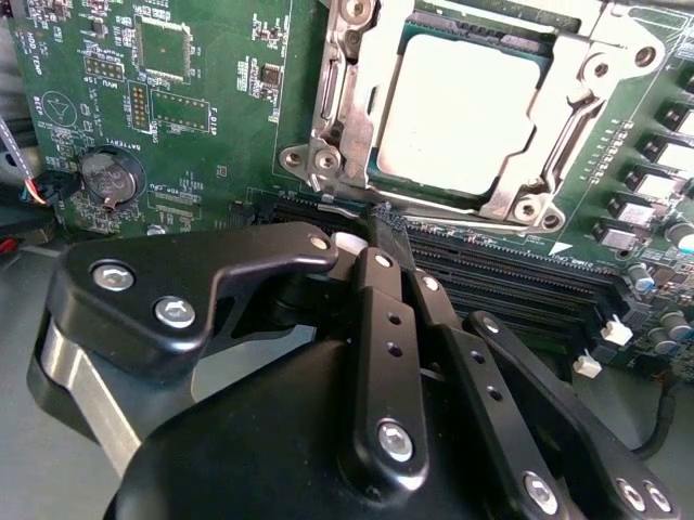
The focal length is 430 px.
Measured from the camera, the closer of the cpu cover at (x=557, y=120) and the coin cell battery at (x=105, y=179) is the cpu cover.
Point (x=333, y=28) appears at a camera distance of 12.0 cm.
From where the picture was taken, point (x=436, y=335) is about 10.3 cm away.
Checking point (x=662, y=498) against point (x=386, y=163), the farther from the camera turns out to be point (x=386, y=163).
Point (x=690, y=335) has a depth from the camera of 16.8 cm.
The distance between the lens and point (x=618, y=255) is 15.8 cm.
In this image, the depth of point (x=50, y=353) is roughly 7.4 cm.
